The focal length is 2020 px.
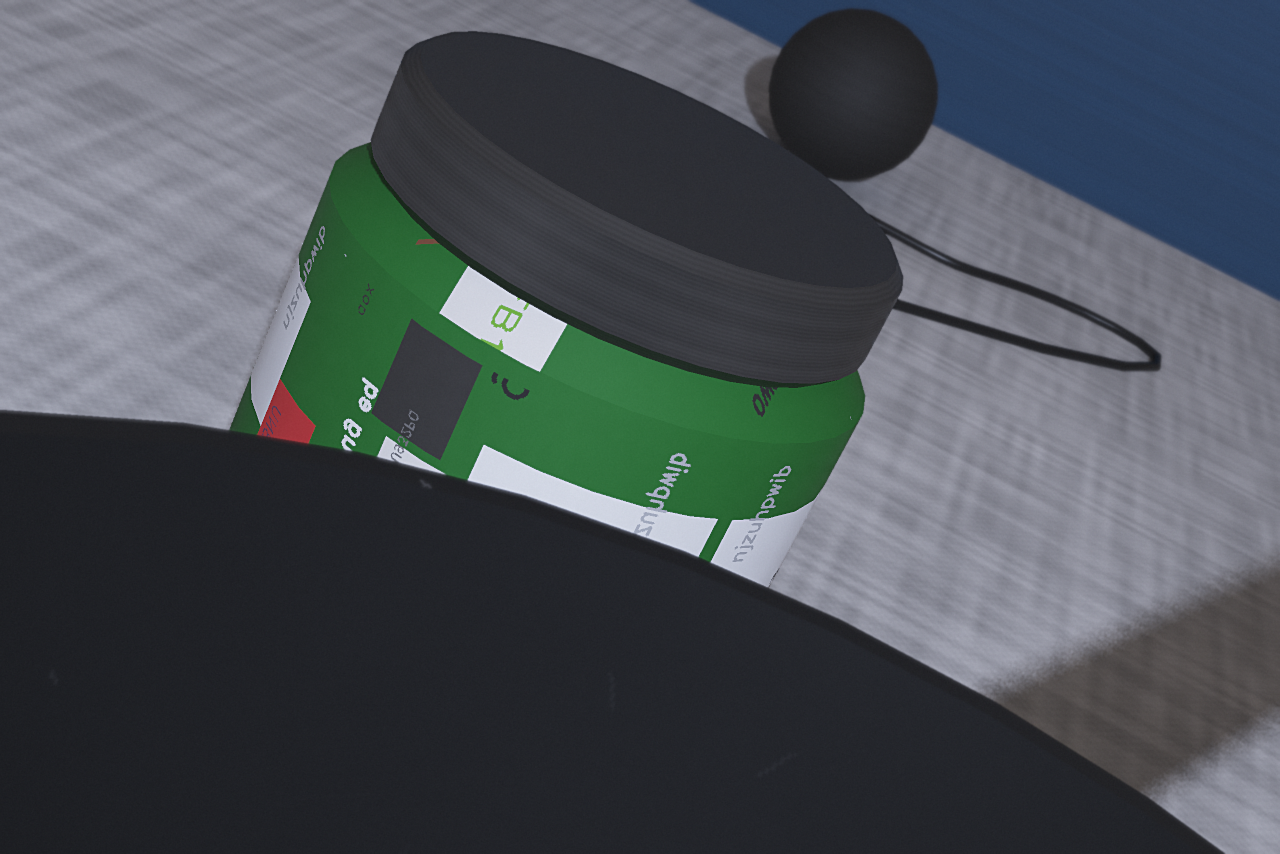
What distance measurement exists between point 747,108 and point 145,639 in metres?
0.58

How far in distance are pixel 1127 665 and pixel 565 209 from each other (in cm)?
24.3

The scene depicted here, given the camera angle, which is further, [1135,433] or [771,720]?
[1135,433]

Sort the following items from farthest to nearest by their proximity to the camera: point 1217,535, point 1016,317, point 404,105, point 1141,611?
point 1016,317 > point 1217,535 > point 1141,611 > point 404,105

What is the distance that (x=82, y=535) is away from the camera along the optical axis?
0.499 feet

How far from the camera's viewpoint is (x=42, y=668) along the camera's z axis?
0.516 ft

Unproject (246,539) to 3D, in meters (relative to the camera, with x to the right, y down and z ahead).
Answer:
(-0.031, 0.009, 0.160)

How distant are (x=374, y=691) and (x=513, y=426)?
7.8cm

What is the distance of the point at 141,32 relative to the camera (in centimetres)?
52.3

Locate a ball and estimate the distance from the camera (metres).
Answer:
(853, 93), 0.654 metres

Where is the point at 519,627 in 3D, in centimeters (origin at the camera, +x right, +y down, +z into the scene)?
(-1.0, 1.7, 17.1)

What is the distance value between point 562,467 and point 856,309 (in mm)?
42

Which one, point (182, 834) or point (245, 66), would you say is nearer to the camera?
point (182, 834)

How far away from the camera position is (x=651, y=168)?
10.35 inches

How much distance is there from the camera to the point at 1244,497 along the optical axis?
0.58 metres

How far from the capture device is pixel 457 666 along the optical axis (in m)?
0.17

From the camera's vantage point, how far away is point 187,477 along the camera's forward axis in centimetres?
15.5

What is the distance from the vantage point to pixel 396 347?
249 mm
